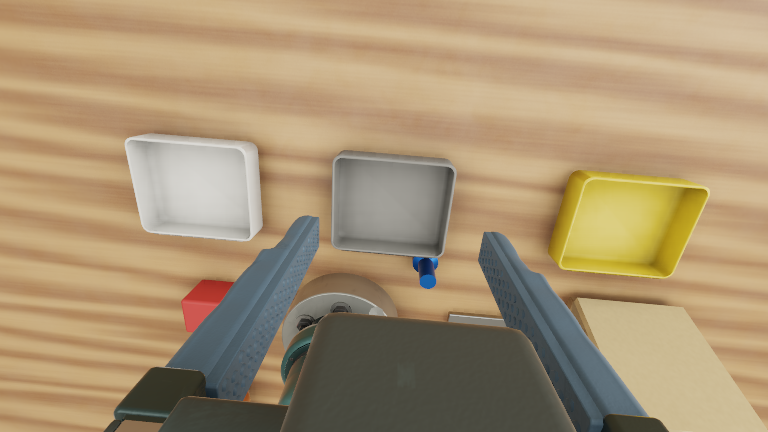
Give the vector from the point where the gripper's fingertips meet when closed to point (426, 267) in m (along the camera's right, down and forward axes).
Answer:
(0.041, 0.048, 0.218)

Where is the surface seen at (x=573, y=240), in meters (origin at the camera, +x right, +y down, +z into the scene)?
(0.228, 0.029, 0.400)

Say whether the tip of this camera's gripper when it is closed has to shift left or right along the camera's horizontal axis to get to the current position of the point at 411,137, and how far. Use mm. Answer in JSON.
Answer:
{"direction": "right", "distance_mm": 22}

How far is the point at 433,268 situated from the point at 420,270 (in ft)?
0.053

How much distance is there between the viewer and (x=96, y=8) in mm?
335

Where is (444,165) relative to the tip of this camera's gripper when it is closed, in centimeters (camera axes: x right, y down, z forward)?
(5.4, -6.3, 17.4)

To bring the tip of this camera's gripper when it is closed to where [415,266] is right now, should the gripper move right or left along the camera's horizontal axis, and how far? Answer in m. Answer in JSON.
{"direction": "right", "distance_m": 0.031}

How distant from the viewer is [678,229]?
0.372 metres

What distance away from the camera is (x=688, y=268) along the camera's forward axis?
16.19 inches

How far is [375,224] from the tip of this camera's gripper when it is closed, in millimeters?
237

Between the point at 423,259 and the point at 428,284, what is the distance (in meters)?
0.037

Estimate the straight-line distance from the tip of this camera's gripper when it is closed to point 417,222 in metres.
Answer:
0.235

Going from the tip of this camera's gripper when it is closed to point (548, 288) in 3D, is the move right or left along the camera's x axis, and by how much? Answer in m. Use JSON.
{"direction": "right", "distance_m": 0.051}

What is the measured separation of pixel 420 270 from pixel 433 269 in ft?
0.050

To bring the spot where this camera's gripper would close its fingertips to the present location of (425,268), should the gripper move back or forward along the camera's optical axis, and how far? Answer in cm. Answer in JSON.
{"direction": "forward", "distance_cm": 21.6}

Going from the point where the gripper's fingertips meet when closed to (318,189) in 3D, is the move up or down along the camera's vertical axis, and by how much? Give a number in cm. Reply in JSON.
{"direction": "up", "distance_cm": 4.3}

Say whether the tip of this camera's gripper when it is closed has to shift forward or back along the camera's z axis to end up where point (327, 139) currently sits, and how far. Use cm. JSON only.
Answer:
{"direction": "forward", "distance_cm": 20.5}

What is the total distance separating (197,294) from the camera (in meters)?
0.416

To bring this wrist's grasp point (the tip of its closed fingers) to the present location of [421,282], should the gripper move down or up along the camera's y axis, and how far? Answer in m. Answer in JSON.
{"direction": "down", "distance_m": 0.063}

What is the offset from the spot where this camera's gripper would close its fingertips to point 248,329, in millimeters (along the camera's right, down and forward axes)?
(-44, 19, -79)
